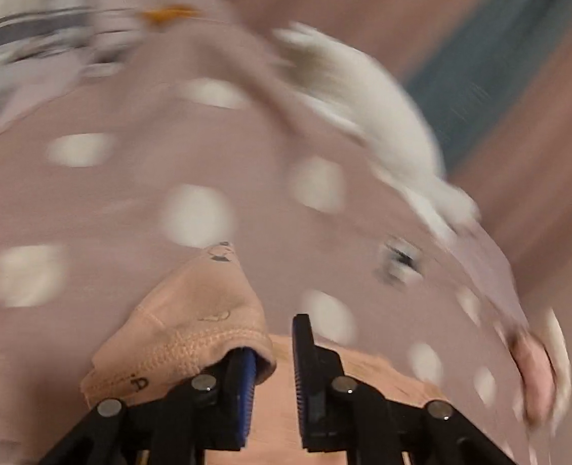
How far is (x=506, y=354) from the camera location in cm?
52.6

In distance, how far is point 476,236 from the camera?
997mm

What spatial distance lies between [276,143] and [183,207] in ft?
0.515

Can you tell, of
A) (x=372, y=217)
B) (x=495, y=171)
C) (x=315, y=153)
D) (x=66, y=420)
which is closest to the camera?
(x=66, y=420)

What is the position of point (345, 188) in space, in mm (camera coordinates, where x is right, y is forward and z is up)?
(90, 456, 66)

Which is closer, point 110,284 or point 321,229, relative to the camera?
point 110,284

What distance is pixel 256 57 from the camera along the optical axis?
404 mm

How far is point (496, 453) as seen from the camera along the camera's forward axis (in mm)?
45

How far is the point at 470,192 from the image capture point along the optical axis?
113.7 centimetres

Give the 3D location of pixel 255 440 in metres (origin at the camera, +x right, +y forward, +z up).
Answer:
(-0.025, 0.217, -0.173)

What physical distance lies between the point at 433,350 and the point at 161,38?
2.071 ft

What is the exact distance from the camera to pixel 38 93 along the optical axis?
0.326 meters

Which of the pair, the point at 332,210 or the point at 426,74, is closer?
the point at 332,210

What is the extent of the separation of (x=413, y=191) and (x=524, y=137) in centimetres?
83.1

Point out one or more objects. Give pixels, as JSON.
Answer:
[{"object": "flat sleeve cuff", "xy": [190, 325]}]

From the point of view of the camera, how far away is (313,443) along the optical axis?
0.209 ft

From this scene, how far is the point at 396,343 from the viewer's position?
0.415 meters

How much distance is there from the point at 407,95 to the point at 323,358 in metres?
1.186
